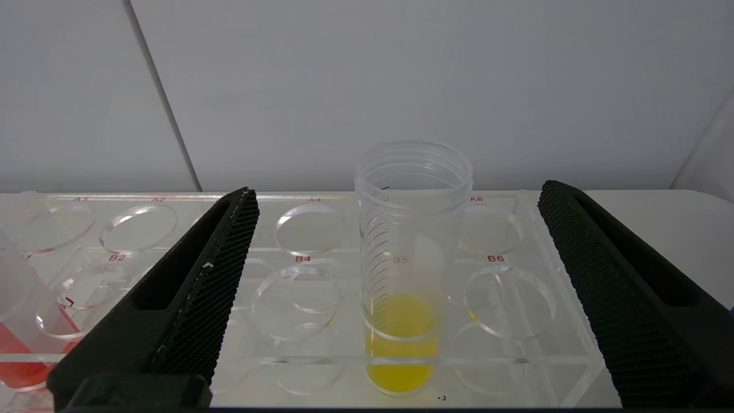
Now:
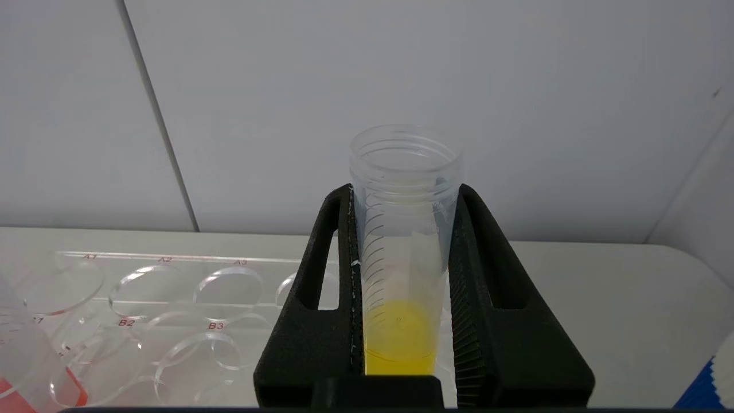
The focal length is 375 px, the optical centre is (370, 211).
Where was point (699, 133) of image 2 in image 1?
[732, 60]
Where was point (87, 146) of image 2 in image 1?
[81, 103]
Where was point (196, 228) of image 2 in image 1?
[198, 188]
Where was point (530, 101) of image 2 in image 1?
[541, 31]
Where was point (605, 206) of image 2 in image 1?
[626, 150]
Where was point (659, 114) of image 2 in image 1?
[686, 39]
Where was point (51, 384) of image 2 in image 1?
[39, 317]
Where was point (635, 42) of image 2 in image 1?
out of view
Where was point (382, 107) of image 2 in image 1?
[382, 45]
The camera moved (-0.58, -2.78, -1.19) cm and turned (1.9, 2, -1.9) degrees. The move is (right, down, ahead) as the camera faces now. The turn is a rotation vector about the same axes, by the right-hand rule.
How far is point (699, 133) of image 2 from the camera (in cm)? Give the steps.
Match in image 1: (732, 60)
Lens distortion: small
With the camera's turn undone = (732, 60) rotated by (-1.9, -2, 1.9) degrees = (708, 90)
Disparity in y = 90 − 133 = -43 px
Pixels from centre = 90 − 211 = -121 px
Depth = (focal length × move down − pixels from centre × move ahead) ÷ disparity = (375 × (-2.78) − (-121) × (-1.19)) ÷ (-43) = (-1042.5 − 143.99) ÷ (-43) = -1186.49 ÷ (-43) = 27.6 cm
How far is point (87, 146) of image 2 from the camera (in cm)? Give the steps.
Match in image 1: (81, 103)
Lens distortion: small
With the camera's turn undone = (81, 103) rotated by (-1.9, -2, 1.9) degrees = (66, 104)
Disparity in y = 104 − 146 = -42 px
Pixels from centre = 104 − 211 = -107 px
Depth = (focal length × move down − pixels from centre × move ahead) ÷ disparity = (375 × (-2.78) − (-107) × (-1.19)) ÷ (-42) = (-1042.5 − 127.33) ÷ (-42) = -1169.83 ÷ (-42) = 27.9 cm
